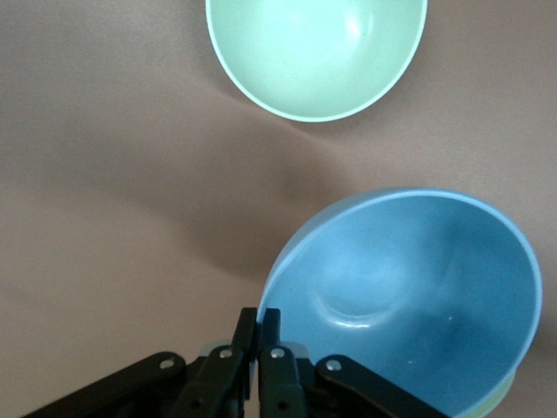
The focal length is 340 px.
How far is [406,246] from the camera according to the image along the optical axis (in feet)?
0.621

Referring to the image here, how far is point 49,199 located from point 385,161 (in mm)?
292

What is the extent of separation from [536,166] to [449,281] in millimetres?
174

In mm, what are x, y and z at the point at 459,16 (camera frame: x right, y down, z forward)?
(135, -148, 252)

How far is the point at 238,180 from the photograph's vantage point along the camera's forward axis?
28.7 centimetres

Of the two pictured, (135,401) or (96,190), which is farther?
(96,190)

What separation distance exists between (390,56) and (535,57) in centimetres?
13.0

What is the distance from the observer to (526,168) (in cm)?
28.4

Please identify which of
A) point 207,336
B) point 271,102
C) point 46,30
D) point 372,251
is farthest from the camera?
point 207,336

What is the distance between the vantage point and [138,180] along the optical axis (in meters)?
0.287

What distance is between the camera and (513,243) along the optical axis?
0.143 m

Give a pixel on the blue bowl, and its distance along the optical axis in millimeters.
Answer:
[409, 296], 200 millimeters

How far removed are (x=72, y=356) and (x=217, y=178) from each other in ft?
0.781

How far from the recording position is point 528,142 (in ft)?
0.911

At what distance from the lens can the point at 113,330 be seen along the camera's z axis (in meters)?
0.327

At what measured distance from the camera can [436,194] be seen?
0.133m

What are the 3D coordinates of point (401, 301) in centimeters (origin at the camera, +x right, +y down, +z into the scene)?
(7.2, 5.3, 20.1)

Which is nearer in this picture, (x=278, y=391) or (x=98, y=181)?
(x=278, y=391)
